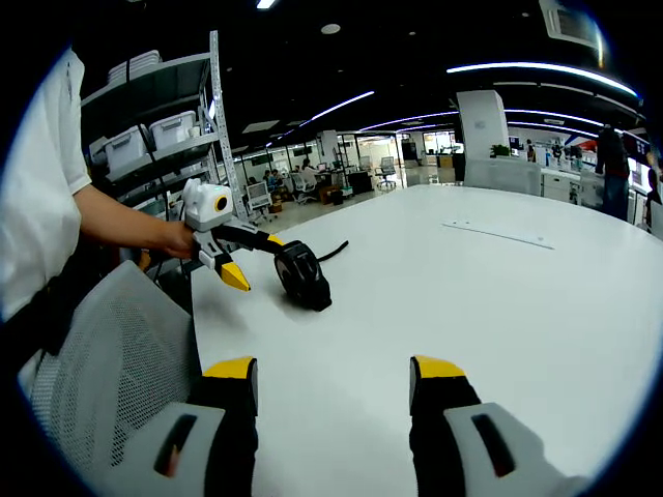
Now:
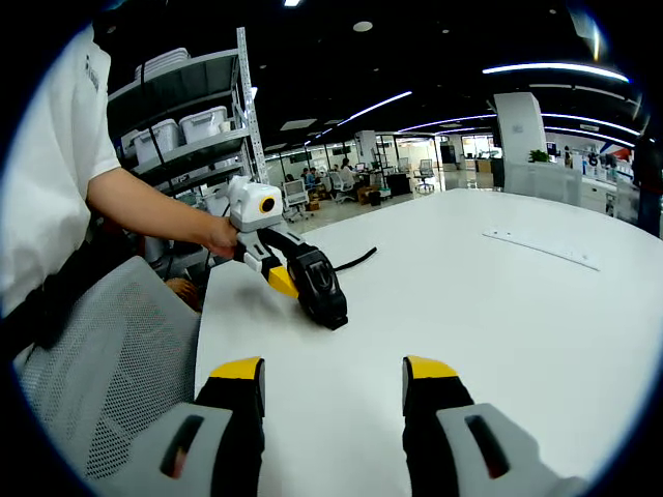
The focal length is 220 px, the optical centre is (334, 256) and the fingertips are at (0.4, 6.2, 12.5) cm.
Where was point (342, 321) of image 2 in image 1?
[327, 303]
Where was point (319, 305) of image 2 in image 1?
[305, 291]
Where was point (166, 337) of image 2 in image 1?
[167, 337]
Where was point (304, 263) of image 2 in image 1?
[291, 255]
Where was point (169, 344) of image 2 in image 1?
[170, 344]
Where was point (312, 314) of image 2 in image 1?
[299, 299]
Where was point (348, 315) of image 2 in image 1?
[332, 298]
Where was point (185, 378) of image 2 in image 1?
[189, 376]
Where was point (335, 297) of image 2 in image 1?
[319, 283]
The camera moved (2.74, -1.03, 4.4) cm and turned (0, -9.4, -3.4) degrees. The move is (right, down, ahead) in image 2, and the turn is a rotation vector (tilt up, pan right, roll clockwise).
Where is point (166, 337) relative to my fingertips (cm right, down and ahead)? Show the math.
Match in image 1: (167, 337)
Lens distortion: significant, but it mostly cancels in the depth
Without the rotation = (167, 337) rotated by (0, 9.4, 3.4) degrees = (214, 321)
Shift in x = 214 - 166 = 48 px
Pixels from centre = 214 - 334 = -120 px
Depth = (focal length * move right - pixels from centre * move ahead) / shift = (220 * 2.74 - (-120) * 4.4) / 48 = (602.8 - (-528)) / 48 = 1130.8 / 48 = 23.6 cm
Right of the camera ~ -24.7 cm
Down from the camera ~ 11.7 cm
Offset = (right, down, depth) - fingertips = (-24.7, 11.7, 23.6) - (0.4, 6.2, 12.5) = (-25.1, 5.5, 11.1) cm
Between the fingers? no
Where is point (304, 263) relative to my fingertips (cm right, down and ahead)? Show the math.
Match in image 1: (291, 255)
Lens distortion: small
Without the rotation = (291, 255) rotated by (0, 9.4, 3.4) degrees = (328, 254)
Shift in x = 328 - 304 = 24 px
Pixels from centre = 328 - 334 = -6 px
Depth = (focal length * move right - pixels from centre * move ahead) / shift = (220 * 2.74 - (-6) * 4.4) / 24 = (602.8 - (-26.4)) / 24 = 629.2 / 24 = 26.2 cm
Right of the camera = (x - centre x) * depth / focal length = (304 - 334) * 26.2 / 220 = -3.6 cm
Down from the camera = (y - centre y) * depth / focal length = (263 - 256) * 26.2 / 220 = 0.8 cm
Offset = (right, down, depth) - fingertips = (-3.6, 0.8, 26.2) - (0.4, 6.2, 12.5) = (-4.0, -5.4, 13.7) cm
Between the fingers? no
